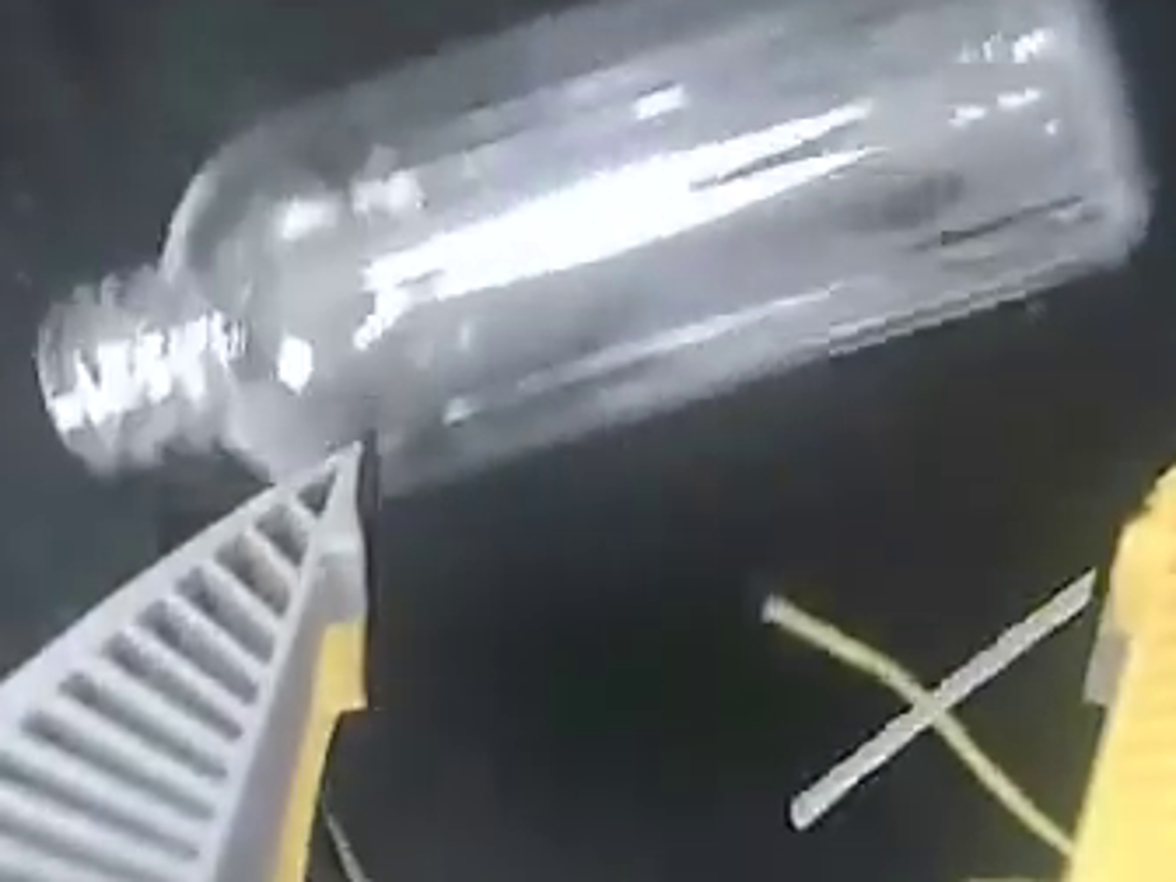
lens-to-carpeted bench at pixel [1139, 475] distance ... No carpeted bench in this image.
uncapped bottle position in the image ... [645, 183]
